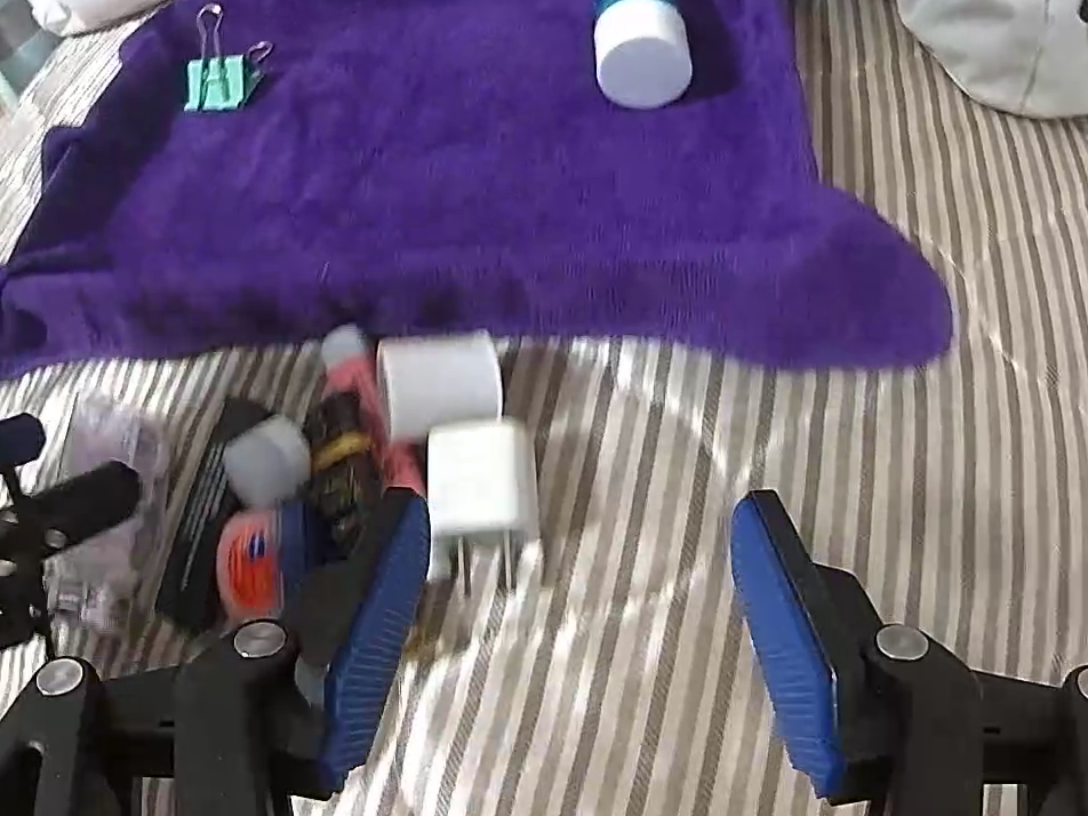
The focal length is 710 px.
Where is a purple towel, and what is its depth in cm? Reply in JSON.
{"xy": [430, 164], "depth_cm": 26.4}
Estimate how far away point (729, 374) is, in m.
0.20
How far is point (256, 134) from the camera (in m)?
0.29
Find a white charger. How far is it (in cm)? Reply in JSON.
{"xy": [481, 468], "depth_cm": 17.7}
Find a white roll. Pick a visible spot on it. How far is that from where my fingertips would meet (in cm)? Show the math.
Where the fingertips would meet: at (587, 519), depth ~ 12.9 cm
White roll: at (437, 380), depth ~ 18.7 cm
Ahead = object depth - fingertip depth = 18.7 - 12.9 = 5.8 cm
Right of the fingertips ~ -4.0 cm
Down from the fingertips ~ -2.2 cm
Distance = sqrt(ahead**2 + right**2 + down**2) = sqrt(5.8**2 + (-4.0)**2 + (-2.2)**2) = 7.4 cm
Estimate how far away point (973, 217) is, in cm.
22.3
